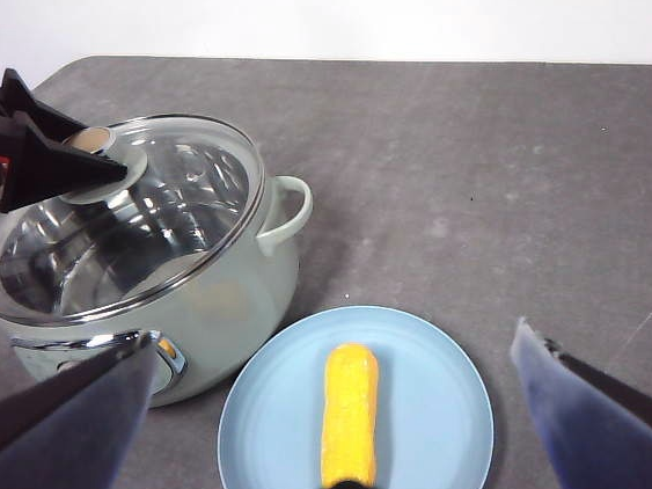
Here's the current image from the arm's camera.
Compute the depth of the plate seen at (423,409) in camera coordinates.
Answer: 396 mm
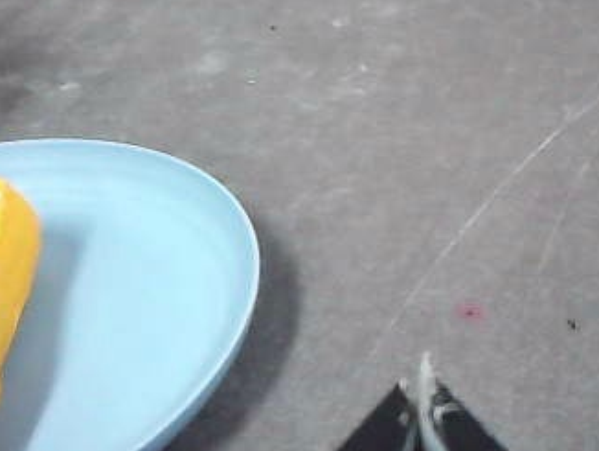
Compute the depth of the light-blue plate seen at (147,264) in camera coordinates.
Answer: 330 mm
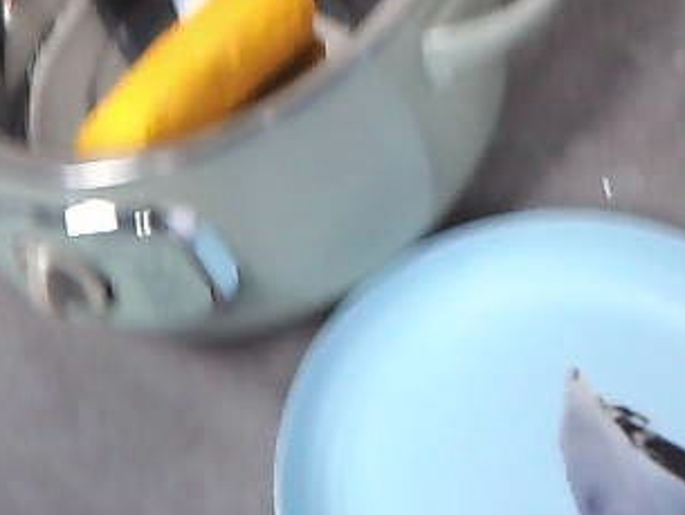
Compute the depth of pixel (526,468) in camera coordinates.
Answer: 380 mm
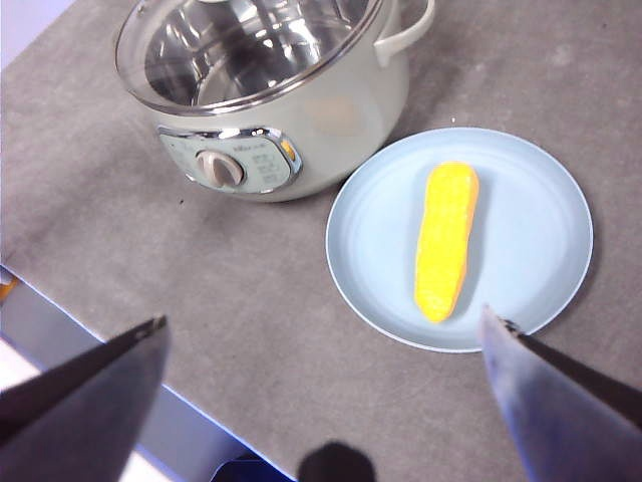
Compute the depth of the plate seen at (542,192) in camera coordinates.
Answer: 367 mm
